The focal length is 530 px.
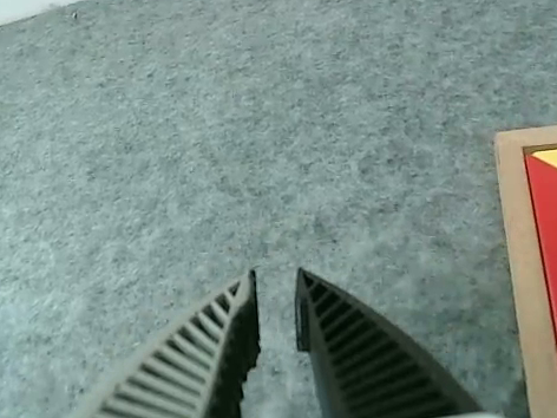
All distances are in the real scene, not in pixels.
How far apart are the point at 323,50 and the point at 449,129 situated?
4.13 inches

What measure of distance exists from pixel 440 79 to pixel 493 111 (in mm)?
36

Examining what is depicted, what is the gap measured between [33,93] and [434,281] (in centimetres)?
32.3

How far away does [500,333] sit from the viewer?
0.184 meters

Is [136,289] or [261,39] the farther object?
[261,39]

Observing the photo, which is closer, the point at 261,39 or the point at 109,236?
the point at 109,236

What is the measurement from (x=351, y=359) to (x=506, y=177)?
0.470 ft

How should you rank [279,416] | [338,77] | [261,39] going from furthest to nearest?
1. [261,39]
2. [338,77]
3. [279,416]

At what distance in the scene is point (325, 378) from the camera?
9.6cm

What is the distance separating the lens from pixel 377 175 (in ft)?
0.800

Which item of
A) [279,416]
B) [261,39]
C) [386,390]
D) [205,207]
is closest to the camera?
[386,390]

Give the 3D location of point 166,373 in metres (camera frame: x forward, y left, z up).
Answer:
(0.094, 0.019, -0.029)

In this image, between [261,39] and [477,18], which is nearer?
[477,18]

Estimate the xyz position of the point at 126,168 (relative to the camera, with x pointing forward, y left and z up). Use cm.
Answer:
(31.0, 8.6, 2.3)

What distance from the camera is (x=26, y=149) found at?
354 mm

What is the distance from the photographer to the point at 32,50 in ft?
1.428

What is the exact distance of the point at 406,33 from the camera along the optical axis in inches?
11.82

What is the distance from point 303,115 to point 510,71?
0.106 m

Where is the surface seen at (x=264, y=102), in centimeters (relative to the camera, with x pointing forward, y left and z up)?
(30.4, 0.8, 6.1)

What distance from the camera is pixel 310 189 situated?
0.251 meters

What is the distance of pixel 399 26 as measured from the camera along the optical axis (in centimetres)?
30.6

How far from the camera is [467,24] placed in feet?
0.943

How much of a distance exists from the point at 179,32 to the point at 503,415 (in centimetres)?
31.9
